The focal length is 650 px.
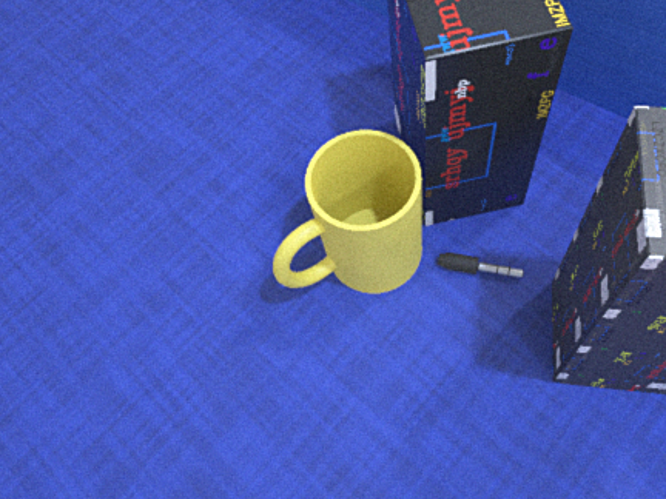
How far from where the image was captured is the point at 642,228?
23.2 cm

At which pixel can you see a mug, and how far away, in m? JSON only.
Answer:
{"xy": [359, 194], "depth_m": 0.439}

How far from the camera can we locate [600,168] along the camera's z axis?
0.453 meters

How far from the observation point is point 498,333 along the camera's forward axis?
0.415 meters

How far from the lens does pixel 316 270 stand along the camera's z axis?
0.418 meters

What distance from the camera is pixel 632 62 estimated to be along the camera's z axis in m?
0.420

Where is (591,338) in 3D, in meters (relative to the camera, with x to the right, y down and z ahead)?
(0.125, 0.043, 0.311)

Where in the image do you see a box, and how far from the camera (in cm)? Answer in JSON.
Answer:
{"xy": [472, 54], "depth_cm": 29.5}

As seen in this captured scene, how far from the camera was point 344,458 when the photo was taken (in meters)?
0.397

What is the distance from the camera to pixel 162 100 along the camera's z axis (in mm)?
528

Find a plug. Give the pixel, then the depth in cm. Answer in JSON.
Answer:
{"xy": [474, 265], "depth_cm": 42.4}

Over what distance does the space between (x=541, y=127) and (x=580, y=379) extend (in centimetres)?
15.0

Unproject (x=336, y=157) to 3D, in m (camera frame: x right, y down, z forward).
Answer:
(0.002, -0.056, 0.389)

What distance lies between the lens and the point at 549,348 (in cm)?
40.7
